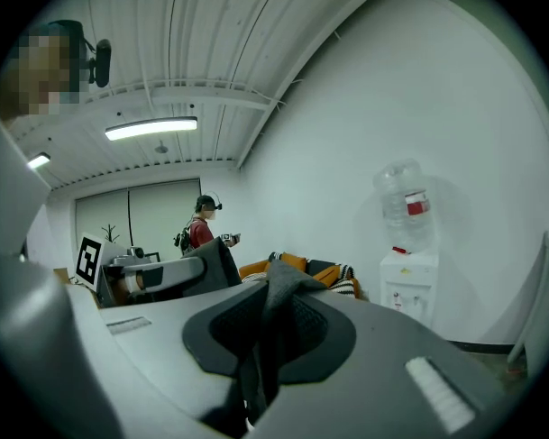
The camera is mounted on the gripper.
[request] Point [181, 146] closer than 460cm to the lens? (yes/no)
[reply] yes
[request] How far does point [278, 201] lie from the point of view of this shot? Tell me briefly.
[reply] 204cm, roughly.
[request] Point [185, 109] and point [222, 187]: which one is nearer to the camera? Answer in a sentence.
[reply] Point [185, 109] is the nearer one.
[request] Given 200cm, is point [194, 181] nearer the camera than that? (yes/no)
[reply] no
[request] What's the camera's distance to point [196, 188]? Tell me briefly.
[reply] 288cm or so.
